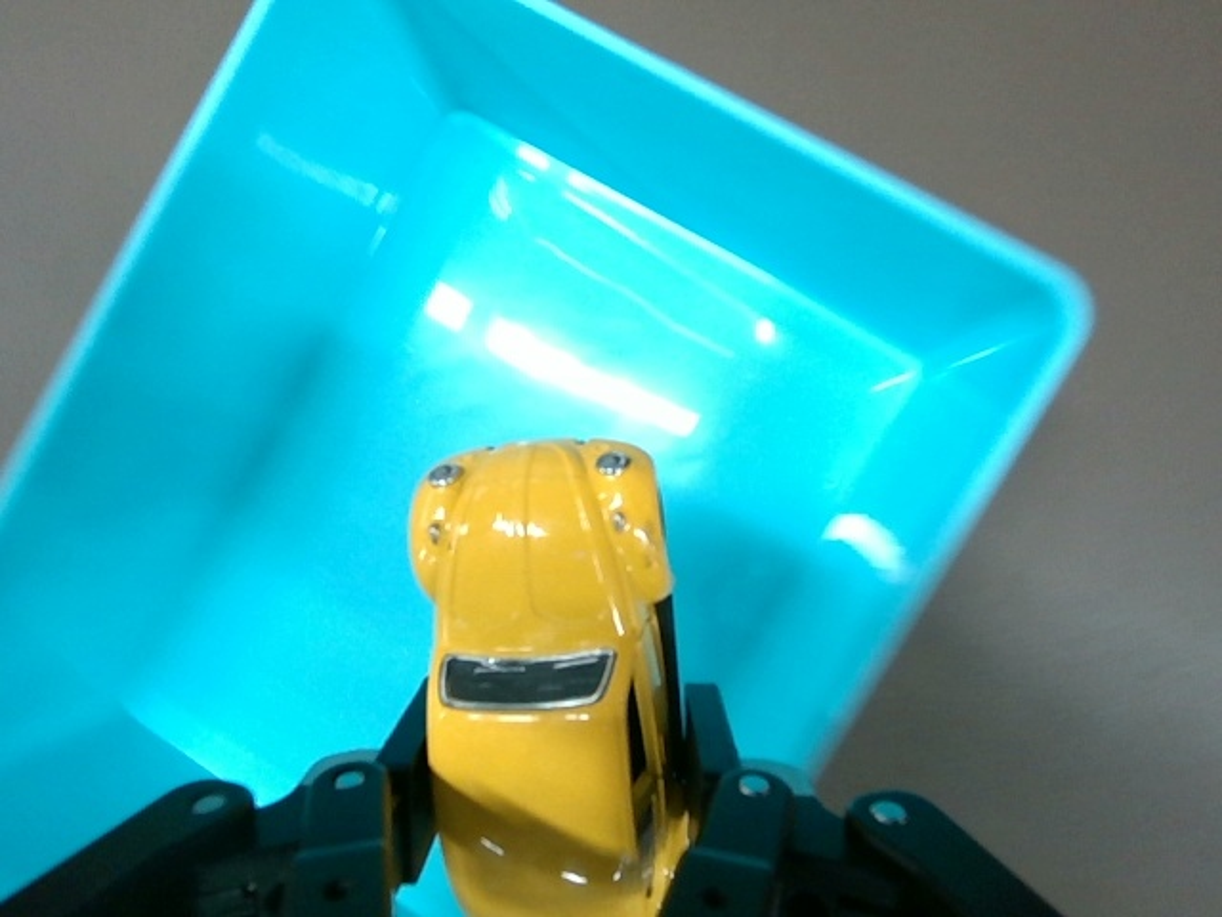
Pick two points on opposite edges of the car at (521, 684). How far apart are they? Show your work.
Actual size ≈ 4.8 cm
Endpoints: (428, 693), (675, 670)
Apparent size = √((675 − 428)² + (693 − 670)²) = 248 px
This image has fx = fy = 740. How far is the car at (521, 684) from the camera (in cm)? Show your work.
Depth = focal length × actual size / apparent size = 740 × 4.8 / 248 = 14.3 cm
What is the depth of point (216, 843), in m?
0.102
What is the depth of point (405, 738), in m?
0.133
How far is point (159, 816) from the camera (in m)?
0.106
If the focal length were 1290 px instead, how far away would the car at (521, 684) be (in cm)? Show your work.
Depth = focal length × actual size / apparent size = 1290 × 4.8 / 248 = 25.0 cm
